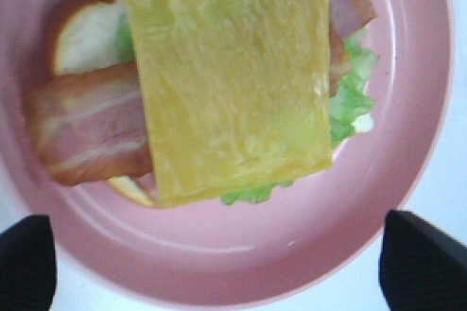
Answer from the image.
Query: From the wrist cam's point of view, where is the plate seen at (210,254) relative to the gripper's aim, horizontally and vertically?
Result: Just 0.2 cm to the left and 6.8 cm down.
Query: From the wrist cam's point of view, where is the bacon seen at (85,120) relative to the gripper's aim, horizontally and vertically?
Result: Just 4.8 cm to the left and 1.1 cm up.
Query: From the wrist cam's point of view, where is the sandwich seen at (210,72) relative to the gripper's aim, horizontally and vertically?
Result: Just 0.2 cm to the left and 3.0 cm up.
Query: How far is it, along the gripper's heading, from the fingertips to the bacon seen at (85,120)?
Result: The bacon seen at (85,120): 6.3 cm.
Query: What's the distance to the sandwich seen at (210,72) from the camera position?
Result: Maybe 16.9 cm.
Query: After going 16 cm forward, am I still short of the plate seen at (210,254)? Answer yes or no.
Result: no
